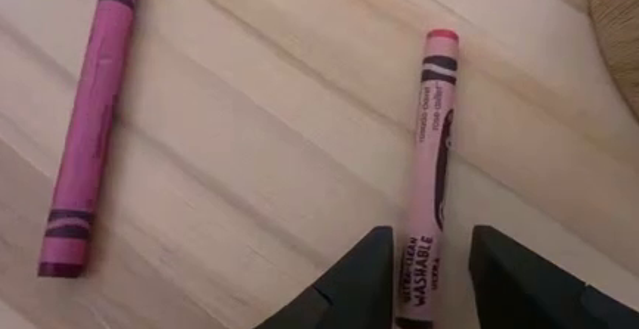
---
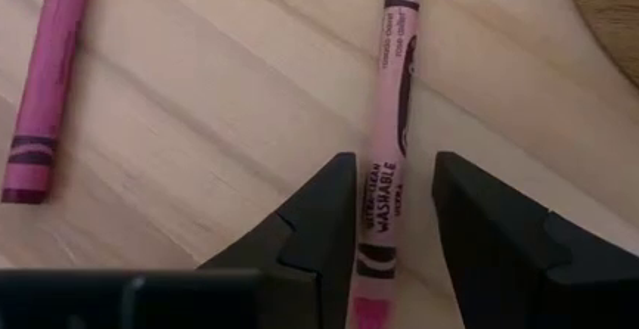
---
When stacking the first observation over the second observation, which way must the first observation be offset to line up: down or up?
Up.
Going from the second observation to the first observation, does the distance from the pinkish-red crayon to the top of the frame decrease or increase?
Increase.
